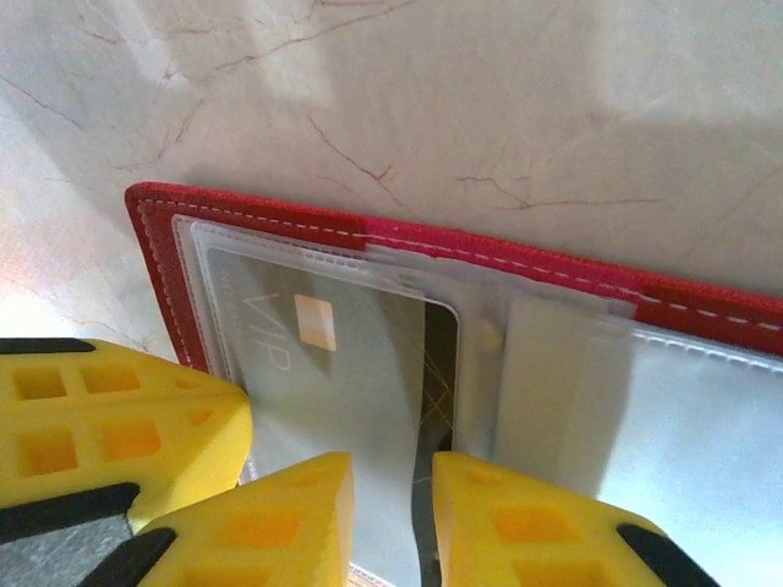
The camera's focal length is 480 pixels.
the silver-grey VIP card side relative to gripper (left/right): left
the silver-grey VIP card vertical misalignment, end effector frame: 2.2 cm up
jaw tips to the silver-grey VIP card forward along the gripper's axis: 1.1 cm
